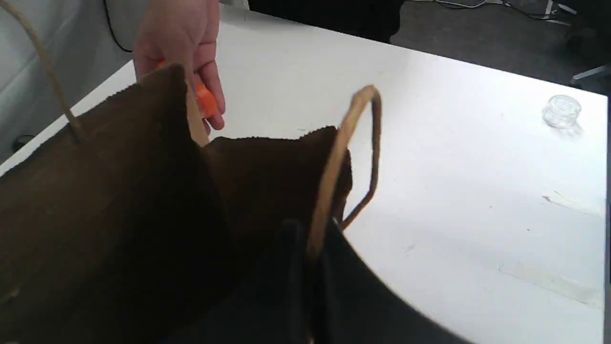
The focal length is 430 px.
[request] Estimate the true distance between pixel (162, 120) and pixel (426, 301). Report lengths in centimetres. Just the number.
[reply] 31.7
[request] Report the depth value at pixel (363, 56). Report lengths in centimetres. Just the number.
[reply] 72.2
[request] Report the depth value at pixel (116, 34). Report lengths in centimetres. Just the number.
[reply] 138.9
[request] What distance is pixel (426, 301) from the camera at? Report lengths in centimetres. Just the number.
[reply] 42.9
